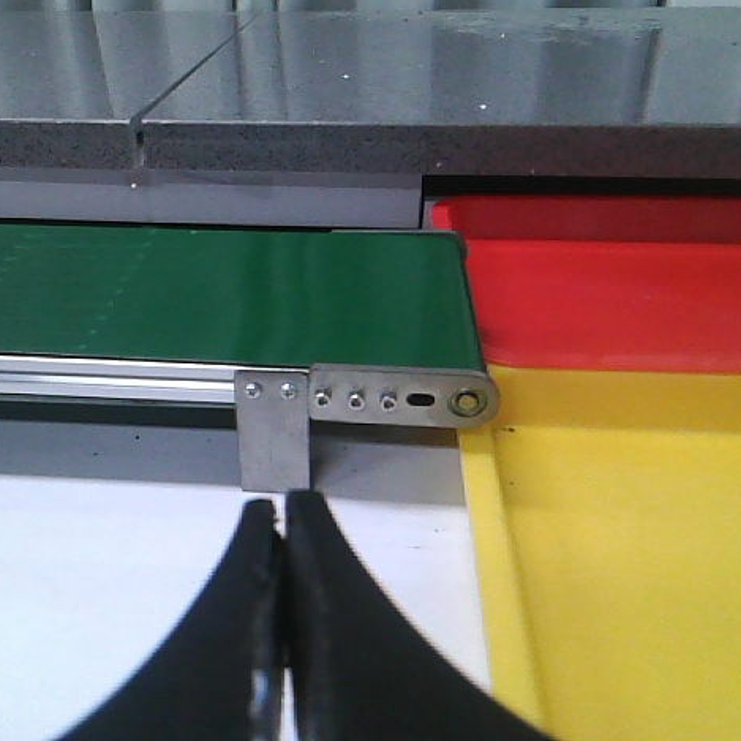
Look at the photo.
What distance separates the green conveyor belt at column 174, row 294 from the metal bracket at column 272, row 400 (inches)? ~3.6 in
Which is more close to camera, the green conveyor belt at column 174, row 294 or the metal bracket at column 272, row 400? The closer one is the metal bracket.
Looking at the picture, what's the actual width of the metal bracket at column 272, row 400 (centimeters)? Just about 3.2 cm.
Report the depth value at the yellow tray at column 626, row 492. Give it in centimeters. The depth is 36.2 cm.
